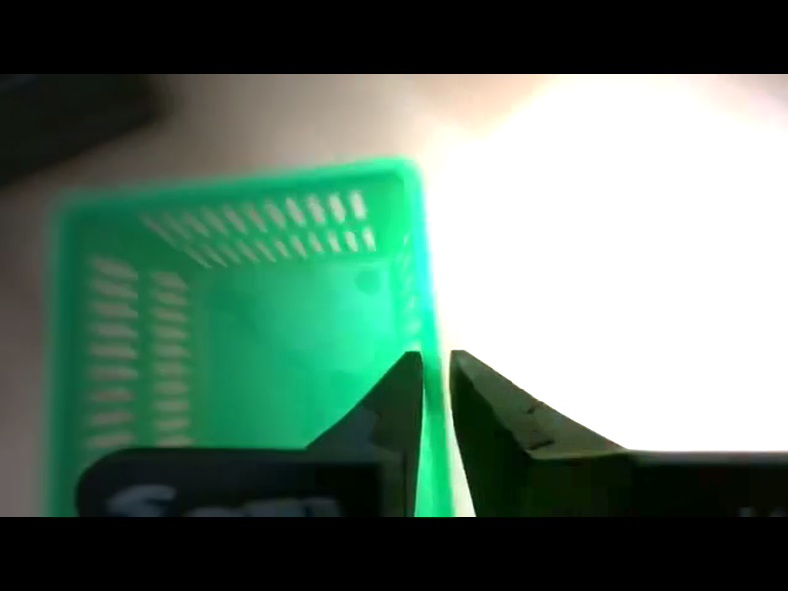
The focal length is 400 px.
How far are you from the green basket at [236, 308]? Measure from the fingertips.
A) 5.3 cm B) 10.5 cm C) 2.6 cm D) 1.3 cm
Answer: B
